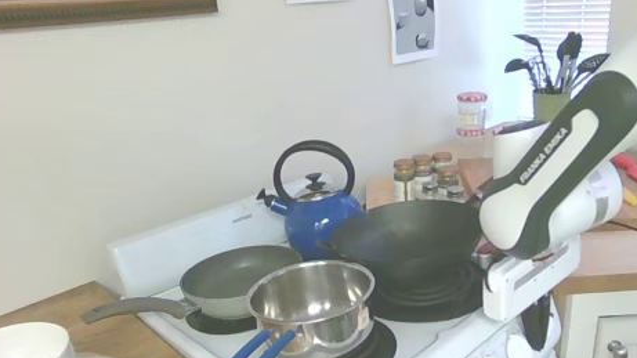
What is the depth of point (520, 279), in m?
0.751
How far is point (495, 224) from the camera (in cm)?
61.9
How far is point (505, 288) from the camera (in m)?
0.726
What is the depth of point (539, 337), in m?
0.816
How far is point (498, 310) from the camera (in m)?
0.732
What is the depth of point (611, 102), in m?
0.478
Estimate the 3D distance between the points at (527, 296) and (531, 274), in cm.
3.2
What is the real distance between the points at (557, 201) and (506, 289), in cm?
20.7
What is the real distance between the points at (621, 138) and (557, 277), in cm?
35.9
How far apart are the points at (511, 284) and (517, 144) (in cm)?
18.9
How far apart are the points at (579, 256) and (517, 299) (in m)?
0.154
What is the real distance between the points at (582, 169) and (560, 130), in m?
0.043
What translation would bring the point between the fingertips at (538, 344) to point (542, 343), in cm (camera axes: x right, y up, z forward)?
0.2, 0.5, -1.4
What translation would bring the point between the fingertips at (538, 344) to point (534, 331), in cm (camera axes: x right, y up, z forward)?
-1.4, 2.6, -2.3
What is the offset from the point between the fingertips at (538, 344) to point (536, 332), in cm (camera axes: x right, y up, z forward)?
-1.1, 2.5, -2.7
